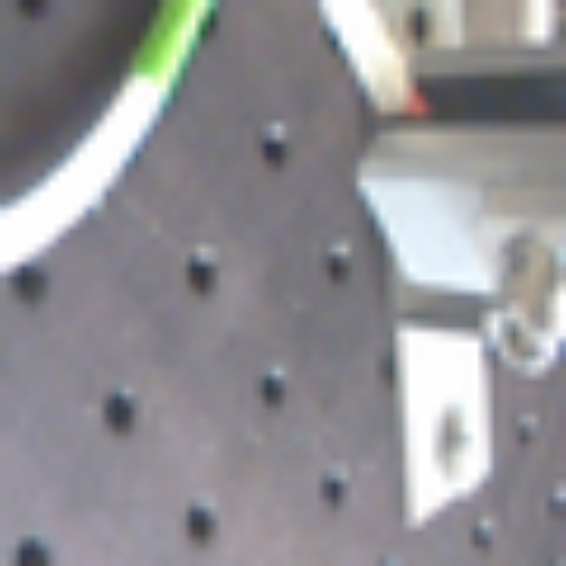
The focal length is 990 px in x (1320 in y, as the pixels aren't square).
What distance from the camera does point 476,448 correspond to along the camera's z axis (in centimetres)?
22.7

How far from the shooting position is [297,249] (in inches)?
7.58

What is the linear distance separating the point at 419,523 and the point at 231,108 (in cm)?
8.7

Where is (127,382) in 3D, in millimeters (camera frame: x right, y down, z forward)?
(-26, 13, 167)

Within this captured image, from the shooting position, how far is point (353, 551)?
0.207 metres

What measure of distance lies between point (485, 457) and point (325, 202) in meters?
0.068

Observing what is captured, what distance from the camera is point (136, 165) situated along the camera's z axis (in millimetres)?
166

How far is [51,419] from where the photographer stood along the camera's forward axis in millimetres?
157

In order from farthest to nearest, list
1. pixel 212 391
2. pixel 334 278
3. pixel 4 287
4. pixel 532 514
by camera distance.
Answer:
pixel 532 514
pixel 334 278
pixel 212 391
pixel 4 287

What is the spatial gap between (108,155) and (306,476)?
0.223 ft

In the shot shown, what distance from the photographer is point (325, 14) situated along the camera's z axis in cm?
19.5

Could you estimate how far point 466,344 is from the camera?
224mm

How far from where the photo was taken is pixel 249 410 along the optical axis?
18.6 centimetres

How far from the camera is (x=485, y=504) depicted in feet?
0.784

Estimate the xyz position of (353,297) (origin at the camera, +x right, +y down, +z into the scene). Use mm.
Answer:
(14, 2, 204)

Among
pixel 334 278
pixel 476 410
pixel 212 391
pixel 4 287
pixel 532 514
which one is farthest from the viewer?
pixel 532 514

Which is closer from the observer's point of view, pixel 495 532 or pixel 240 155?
pixel 240 155

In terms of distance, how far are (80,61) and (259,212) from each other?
0.142 ft

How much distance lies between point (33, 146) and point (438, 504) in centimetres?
11.4

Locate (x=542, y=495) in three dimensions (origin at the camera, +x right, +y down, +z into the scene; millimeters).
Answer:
(69, 43, 257)

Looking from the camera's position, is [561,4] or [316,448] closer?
[316,448]

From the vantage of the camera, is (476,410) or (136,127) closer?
(136,127)

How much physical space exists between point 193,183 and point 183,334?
0.066ft
